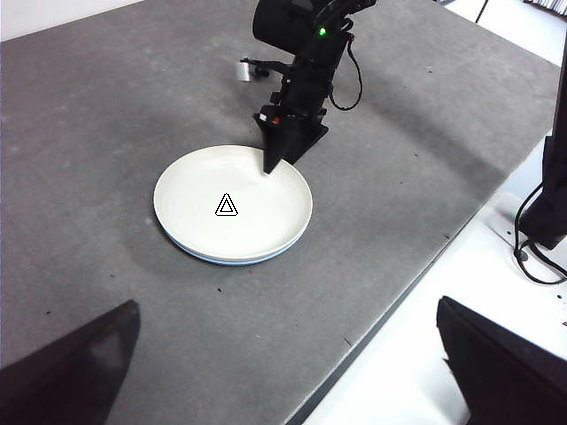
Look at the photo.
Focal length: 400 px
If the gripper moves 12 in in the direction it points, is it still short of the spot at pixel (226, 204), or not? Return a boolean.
true
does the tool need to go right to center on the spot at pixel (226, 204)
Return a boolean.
false
